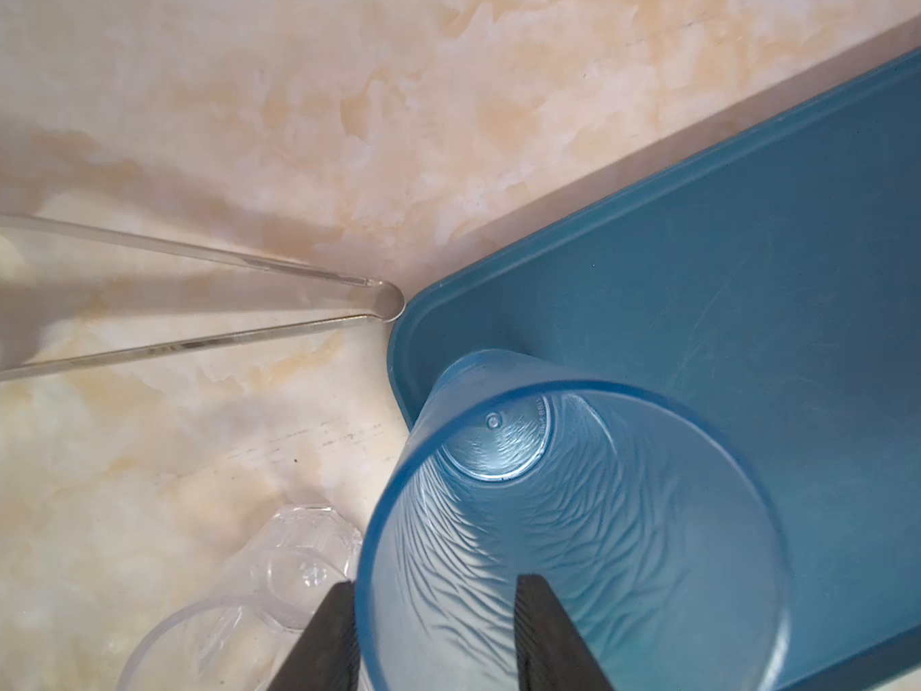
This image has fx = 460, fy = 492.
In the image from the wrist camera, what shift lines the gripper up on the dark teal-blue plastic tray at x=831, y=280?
right: 195 millimeters, up: 16 millimeters
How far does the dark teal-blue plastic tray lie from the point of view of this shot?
222 millimeters
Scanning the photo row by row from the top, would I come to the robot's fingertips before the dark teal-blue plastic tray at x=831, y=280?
no
